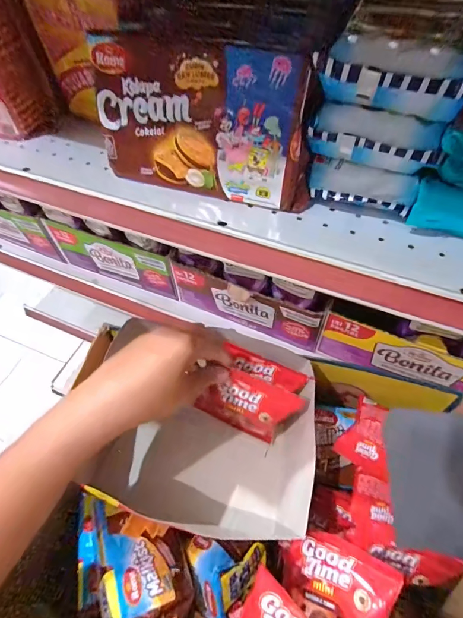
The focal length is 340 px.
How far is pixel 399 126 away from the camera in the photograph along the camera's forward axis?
255 mm

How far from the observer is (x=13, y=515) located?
0.742 ft

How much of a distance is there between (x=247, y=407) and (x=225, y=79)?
11.33 inches

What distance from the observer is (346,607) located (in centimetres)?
26.4

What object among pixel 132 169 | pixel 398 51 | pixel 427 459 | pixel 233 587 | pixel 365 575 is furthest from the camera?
pixel 132 169

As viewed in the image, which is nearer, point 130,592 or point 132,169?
point 130,592

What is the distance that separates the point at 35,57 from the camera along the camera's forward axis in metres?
0.374

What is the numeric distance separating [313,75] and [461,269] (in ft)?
0.626

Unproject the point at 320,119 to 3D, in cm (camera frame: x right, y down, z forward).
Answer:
(7.0, -14.9, 26.8)

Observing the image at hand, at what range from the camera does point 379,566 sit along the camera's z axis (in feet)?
0.876

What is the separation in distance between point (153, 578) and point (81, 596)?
104mm

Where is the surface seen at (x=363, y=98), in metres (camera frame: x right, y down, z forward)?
(0.096, -0.153, 0.247)

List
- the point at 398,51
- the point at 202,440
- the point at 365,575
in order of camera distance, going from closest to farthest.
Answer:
the point at 398,51 → the point at 365,575 → the point at 202,440

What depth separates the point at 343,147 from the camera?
0.901 feet

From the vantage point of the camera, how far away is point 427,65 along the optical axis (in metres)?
0.219

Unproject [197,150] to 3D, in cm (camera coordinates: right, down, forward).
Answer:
(-3.2, -14.7, 31.4)

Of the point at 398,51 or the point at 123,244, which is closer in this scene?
the point at 398,51

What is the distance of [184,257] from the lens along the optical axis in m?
0.436

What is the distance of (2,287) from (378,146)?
1.635 meters

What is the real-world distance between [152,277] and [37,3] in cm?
31.0

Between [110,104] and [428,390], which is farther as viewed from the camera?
[428,390]

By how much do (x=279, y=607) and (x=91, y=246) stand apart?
466 mm

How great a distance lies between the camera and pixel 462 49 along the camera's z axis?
21.4 cm
